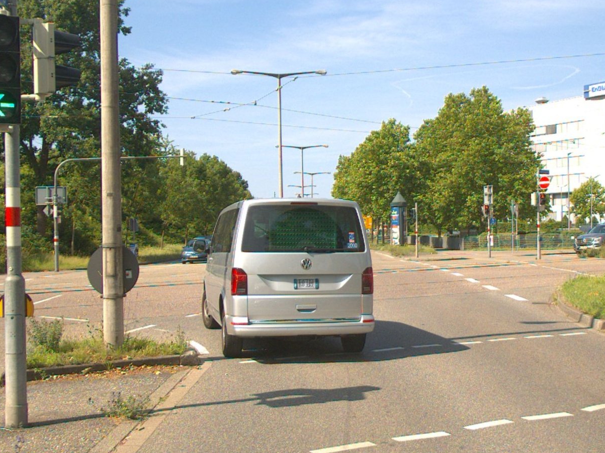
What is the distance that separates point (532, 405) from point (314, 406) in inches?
78.8

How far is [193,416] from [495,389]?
3065 mm

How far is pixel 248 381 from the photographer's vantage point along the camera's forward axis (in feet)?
28.6

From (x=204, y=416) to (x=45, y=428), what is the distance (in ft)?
4.21

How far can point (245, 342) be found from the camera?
378 inches

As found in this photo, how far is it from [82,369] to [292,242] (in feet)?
8.84

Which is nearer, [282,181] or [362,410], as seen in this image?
[362,410]

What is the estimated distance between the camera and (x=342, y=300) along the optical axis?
964 cm

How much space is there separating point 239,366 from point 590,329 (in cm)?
651

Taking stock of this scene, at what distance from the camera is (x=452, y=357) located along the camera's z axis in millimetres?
10179

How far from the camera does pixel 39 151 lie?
6208 cm

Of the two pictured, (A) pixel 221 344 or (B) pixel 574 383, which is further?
(A) pixel 221 344

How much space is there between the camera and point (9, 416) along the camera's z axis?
7.05 meters

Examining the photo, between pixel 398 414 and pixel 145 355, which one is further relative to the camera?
pixel 145 355

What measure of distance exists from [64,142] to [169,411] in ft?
158

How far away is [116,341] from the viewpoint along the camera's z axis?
31.3 ft

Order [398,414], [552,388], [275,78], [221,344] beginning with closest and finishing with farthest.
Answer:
[398,414] < [552,388] < [221,344] < [275,78]

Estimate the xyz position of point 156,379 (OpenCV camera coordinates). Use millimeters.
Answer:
(-1576, 1583, 8883)

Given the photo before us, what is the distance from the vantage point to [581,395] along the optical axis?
774cm

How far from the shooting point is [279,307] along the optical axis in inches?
374

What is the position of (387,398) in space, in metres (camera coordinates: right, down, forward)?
(0.82, 1.57, 7.72)

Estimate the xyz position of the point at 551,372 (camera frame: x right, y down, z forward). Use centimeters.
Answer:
(282, 158, 905)

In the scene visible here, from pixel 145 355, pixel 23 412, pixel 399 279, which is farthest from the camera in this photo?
pixel 399 279
